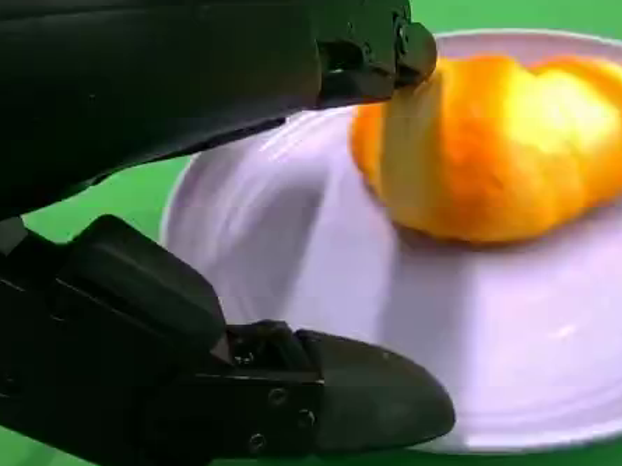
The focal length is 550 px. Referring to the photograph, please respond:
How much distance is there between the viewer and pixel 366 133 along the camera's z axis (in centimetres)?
19.3

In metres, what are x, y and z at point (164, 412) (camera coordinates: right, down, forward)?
(-0.023, 0.028, 0.086)

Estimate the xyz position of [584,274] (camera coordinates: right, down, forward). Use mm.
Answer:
(83, 13, 163)

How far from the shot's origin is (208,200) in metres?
0.204

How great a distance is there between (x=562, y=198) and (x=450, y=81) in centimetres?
4.8

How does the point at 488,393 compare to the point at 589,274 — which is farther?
the point at 589,274

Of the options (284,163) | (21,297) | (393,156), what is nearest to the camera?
(21,297)

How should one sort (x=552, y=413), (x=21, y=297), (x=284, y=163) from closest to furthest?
(x=21, y=297), (x=552, y=413), (x=284, y=163)

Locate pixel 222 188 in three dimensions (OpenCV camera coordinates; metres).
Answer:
(-0.033, -0.017, 0.211)

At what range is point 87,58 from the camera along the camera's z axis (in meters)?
0.062

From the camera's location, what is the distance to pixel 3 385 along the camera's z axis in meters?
0.080

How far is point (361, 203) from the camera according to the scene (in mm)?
209

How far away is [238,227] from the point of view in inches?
7.99

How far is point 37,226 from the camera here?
0.828ft

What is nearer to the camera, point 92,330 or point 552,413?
point 92,330

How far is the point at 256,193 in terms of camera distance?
0.215 metres

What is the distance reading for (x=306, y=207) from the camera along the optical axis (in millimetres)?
212

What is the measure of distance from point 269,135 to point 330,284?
0.081 m

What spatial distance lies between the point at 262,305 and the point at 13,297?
0.350 feet

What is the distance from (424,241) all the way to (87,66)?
0.469 ft

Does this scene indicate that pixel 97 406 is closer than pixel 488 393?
Yes

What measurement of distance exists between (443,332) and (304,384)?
0.079m
